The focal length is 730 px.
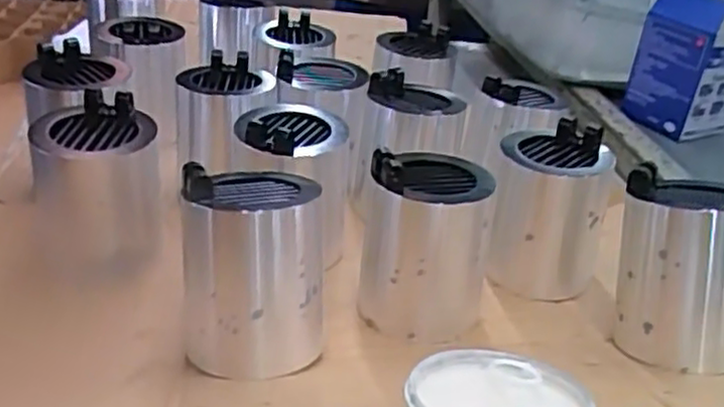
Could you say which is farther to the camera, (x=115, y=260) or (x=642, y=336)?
(x=115, y=260)

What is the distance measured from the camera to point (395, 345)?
51.1 centimetres

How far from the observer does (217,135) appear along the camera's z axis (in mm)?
634

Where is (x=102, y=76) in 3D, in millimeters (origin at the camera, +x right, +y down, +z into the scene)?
(-231, -114, 650)

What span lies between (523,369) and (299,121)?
29.1cm

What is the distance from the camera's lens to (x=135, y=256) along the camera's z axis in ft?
1.830

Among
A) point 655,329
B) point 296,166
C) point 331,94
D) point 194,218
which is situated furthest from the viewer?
point 331,94

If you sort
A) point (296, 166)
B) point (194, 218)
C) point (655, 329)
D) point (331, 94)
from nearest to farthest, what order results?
1. point (194, 218)
2. point (655, 329)
3. point (296, 166)
4. point (331, 94)

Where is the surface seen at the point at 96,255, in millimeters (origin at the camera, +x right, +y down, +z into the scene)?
(-207, 40, 567)

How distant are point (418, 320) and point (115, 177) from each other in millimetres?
240

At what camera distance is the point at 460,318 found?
53.2 centimetres

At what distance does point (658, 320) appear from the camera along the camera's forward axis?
0.477 m

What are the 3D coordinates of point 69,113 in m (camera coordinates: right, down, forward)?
(-0.226, -0.070, 0.564)

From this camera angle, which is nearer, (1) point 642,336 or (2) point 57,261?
(1) point 642,336

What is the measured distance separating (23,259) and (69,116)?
0.118 metres

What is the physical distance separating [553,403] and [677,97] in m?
0.659

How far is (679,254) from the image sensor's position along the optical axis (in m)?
0.460

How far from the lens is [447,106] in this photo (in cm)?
63.6

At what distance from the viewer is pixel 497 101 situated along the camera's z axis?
0.664 m

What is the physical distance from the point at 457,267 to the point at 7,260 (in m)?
0.349

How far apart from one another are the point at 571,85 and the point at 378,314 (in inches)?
21.75

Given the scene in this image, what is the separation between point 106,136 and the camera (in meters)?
0.556

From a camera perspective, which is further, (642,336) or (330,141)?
(330,141)
